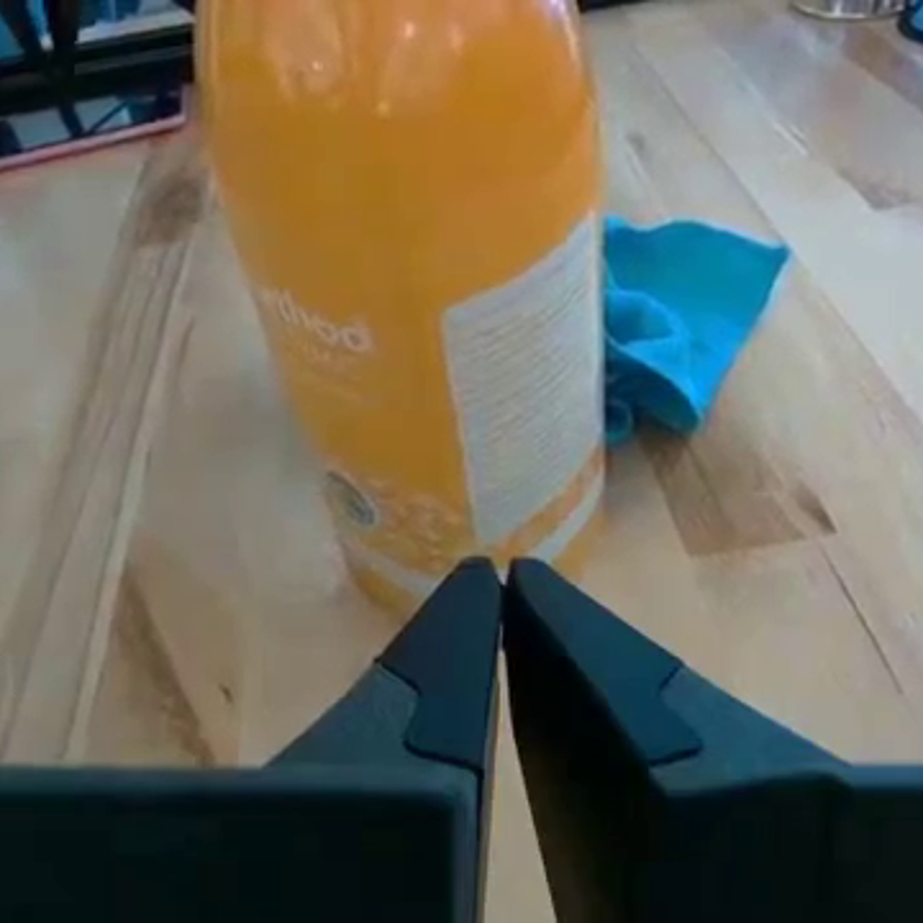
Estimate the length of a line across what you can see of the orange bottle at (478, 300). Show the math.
True size ≈ 7.8 cm
Edge pixels: (258, 304), (599, 299)
Size in pixels = √((599 - 258)² + (304 - 299)²) = 341 px
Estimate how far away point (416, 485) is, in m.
0.203
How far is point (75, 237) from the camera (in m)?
0.468
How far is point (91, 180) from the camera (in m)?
0.517
